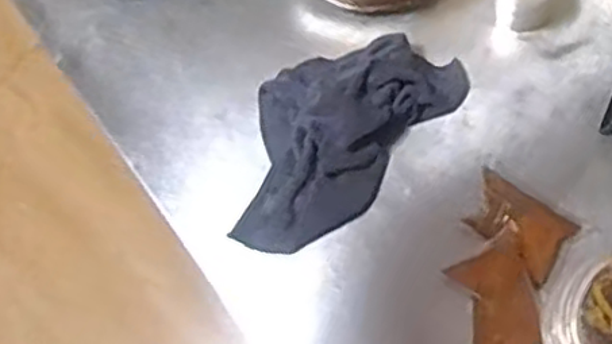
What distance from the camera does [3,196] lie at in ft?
5.702

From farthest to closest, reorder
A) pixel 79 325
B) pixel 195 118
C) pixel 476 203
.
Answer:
pixel 79 325 > pixel 195 118 > pixel 476 203

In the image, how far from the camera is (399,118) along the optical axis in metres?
0.720

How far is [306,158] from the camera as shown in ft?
2.365

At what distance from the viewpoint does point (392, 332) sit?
0.695 metres

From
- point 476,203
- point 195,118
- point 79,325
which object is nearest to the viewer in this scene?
point 476,203

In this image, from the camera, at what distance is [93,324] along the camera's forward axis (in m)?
1.642

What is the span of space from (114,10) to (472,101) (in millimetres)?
354

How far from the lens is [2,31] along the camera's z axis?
5.668 ft

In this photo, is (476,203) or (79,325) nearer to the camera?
(476,203)

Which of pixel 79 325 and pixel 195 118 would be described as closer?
pixel 195 118

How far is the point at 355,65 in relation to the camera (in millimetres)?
719

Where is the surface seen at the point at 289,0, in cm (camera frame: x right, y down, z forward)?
(-1.5, -16.5, 79.7)

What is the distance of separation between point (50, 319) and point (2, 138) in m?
0.372

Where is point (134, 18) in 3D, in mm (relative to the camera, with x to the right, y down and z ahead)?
(-162, -148, 815)

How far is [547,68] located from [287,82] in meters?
0.241

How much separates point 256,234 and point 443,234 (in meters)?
0.162

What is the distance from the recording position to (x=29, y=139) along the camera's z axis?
1.749 m

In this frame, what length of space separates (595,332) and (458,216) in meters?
0.168

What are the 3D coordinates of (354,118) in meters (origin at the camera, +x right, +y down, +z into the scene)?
(0.042, -0.046, 0.708)

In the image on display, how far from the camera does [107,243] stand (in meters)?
1.697

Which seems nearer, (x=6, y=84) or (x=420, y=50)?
(x=420, y=50)

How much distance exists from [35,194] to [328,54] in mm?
1109
